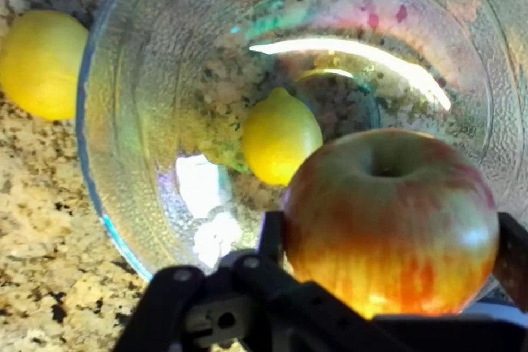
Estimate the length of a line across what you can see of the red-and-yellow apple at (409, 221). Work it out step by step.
Physical span ≈ 7.3 cm
Opposite edges: (287, 226), (497, 218)
Span in the image = √((497 - 287)² + (226 - 218)²) = 210 px
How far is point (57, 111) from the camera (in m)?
0.262
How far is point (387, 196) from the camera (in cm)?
12.9
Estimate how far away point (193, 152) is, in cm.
30.2
